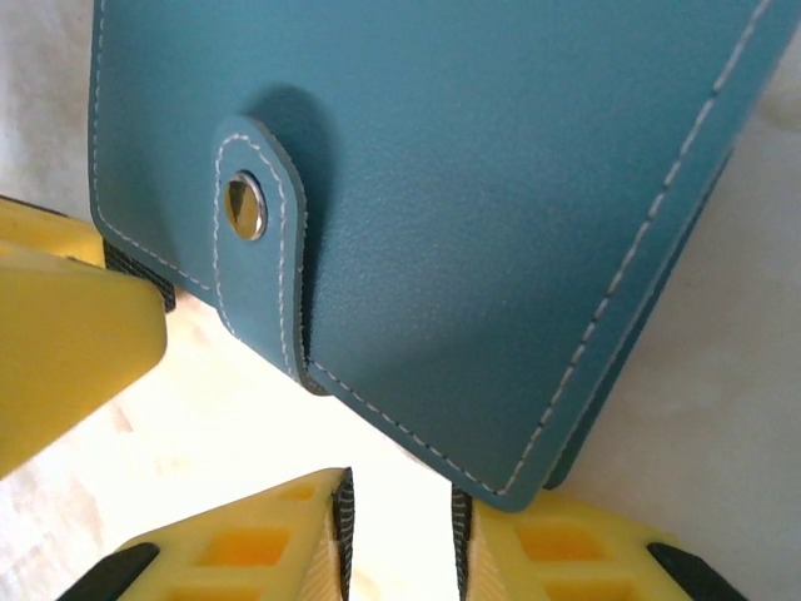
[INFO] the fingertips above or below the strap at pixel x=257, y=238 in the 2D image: Below.
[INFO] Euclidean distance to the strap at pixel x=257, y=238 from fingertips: 5.4 cm.
